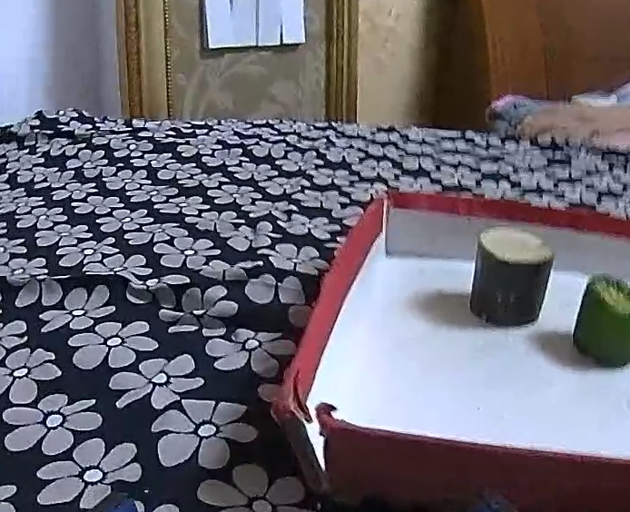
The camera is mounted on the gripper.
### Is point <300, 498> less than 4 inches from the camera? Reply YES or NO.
NO

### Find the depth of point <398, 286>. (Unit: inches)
12.7 inches

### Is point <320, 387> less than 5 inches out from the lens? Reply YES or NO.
NO

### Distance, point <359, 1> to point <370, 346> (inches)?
37.5 inches

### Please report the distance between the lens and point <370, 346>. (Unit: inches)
10.8 inches

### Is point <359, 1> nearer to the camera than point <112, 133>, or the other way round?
point <112, 133>

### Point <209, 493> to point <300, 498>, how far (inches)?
1.1 inches

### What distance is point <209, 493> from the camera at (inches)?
7.7 inches

